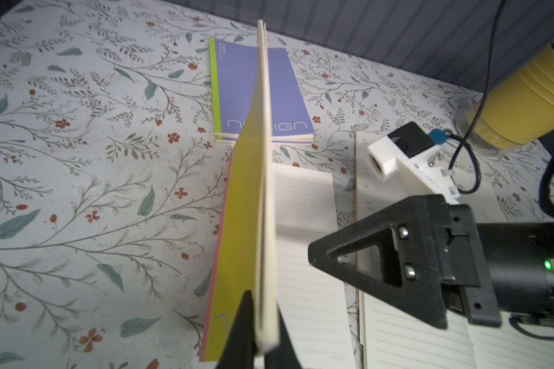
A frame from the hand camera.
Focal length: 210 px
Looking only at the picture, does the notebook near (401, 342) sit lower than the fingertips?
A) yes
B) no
A)
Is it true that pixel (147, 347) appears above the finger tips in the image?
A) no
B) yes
A)
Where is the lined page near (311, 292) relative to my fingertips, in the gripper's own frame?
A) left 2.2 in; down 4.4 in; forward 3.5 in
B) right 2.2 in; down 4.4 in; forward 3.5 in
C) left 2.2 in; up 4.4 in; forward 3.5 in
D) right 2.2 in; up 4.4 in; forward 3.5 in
B)
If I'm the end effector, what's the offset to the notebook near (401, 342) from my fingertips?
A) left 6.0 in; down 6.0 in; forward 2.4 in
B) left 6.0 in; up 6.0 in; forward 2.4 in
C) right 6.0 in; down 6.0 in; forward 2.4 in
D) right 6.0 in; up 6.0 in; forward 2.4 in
C)
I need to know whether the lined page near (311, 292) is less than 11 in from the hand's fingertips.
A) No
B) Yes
B)
